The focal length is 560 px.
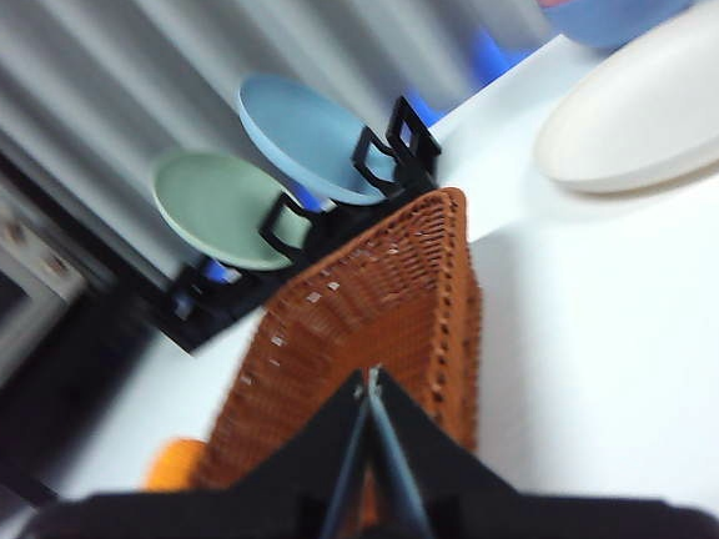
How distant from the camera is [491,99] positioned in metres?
0.683

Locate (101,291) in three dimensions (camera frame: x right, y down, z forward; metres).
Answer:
(-0.426, 0.036, 0.942)

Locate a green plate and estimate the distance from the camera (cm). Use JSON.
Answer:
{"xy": [216, 207], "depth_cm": 69.2}

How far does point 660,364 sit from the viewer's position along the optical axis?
0.813 feet

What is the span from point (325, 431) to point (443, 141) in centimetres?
63.5

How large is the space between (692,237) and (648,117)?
142 mm

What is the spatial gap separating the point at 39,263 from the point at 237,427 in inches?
27.74

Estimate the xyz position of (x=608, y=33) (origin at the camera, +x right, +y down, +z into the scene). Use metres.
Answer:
(0.219, -0.209, 0.497)

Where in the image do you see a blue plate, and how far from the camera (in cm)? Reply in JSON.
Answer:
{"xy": [311, 139], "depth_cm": 64.3}

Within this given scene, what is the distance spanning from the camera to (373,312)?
0.438 m

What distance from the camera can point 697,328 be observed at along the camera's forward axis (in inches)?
9.80

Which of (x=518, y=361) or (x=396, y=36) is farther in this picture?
(x=396, y=36)

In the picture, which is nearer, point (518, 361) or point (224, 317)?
point (518, 361)

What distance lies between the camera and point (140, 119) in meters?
0.887

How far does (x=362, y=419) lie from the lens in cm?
10.5

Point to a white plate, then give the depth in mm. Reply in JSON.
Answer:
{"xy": [659, 102], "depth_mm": 398}

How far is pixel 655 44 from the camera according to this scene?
0.442 m

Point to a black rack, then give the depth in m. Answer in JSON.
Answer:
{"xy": [199, 305], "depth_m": 0.728}

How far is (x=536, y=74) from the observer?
0.642m

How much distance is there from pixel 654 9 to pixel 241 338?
0.526m

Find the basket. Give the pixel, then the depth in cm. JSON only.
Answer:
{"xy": [372, 316], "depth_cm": 43.9}
